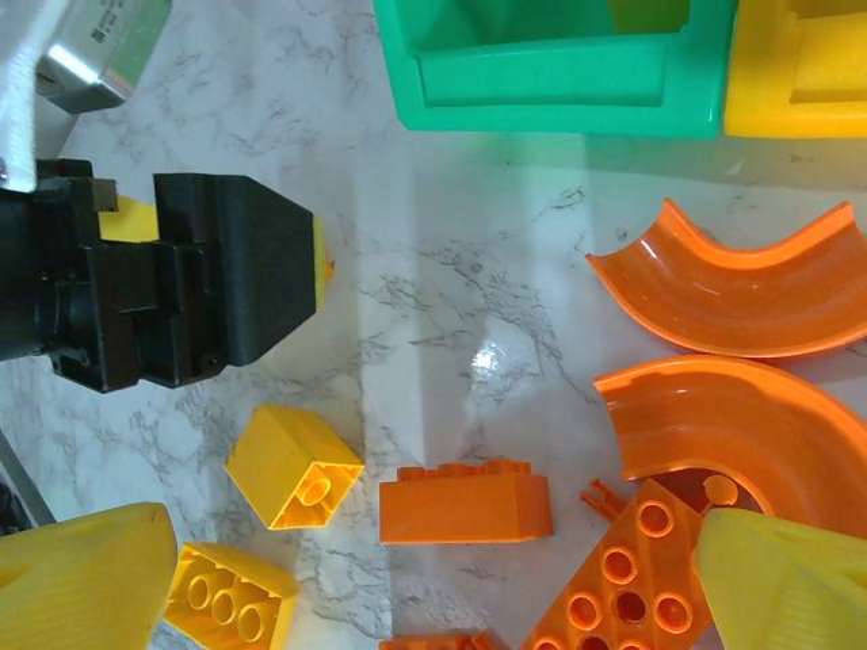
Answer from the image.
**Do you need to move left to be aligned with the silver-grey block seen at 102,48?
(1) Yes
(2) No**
(1)

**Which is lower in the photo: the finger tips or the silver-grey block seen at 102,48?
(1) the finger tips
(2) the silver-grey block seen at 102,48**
(1)

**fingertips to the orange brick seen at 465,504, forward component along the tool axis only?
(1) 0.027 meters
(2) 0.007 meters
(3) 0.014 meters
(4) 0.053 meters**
(4)

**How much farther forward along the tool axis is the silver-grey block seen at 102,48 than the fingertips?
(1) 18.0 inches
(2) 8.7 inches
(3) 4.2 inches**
(3)

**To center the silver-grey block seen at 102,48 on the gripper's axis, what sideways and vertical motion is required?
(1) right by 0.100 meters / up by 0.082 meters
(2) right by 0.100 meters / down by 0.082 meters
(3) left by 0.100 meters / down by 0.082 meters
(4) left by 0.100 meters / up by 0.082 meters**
(4)

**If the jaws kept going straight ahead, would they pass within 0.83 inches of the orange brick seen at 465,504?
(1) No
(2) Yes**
(1)

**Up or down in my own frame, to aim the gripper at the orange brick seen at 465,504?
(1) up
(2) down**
(2)

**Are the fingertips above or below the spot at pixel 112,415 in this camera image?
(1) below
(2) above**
(1)

